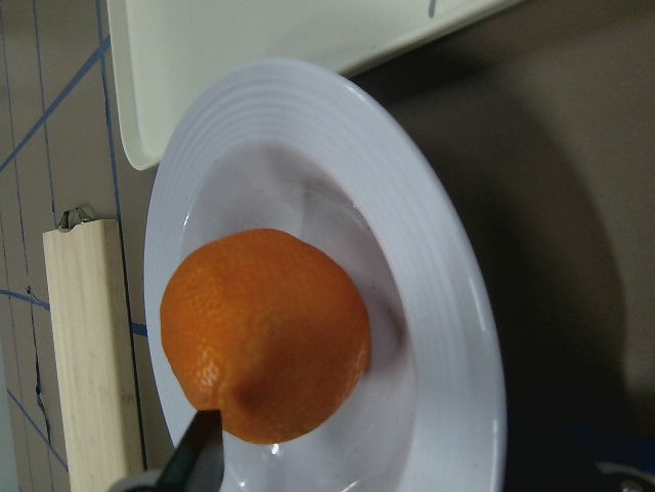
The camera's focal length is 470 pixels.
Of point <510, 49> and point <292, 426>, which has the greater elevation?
point <292, 426>
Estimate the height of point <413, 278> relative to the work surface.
29 millimeters
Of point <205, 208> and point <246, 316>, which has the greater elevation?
point <246, 316>
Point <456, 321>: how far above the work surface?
30 millimeters
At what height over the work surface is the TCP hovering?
24 millimeters
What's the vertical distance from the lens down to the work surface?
133 millimeters
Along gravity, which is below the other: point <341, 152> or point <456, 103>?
point <456, 103>
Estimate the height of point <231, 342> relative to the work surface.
65 millimeters
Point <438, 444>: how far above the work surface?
31 millimeters
